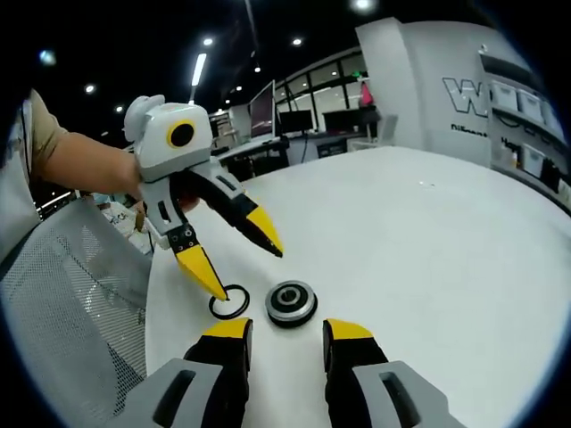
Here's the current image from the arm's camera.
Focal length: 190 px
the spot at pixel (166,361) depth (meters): 0.11
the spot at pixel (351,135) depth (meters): 1.97
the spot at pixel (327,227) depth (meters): 0.27
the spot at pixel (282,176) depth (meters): 0.56
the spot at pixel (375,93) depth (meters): 1.65
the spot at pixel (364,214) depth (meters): 0.29
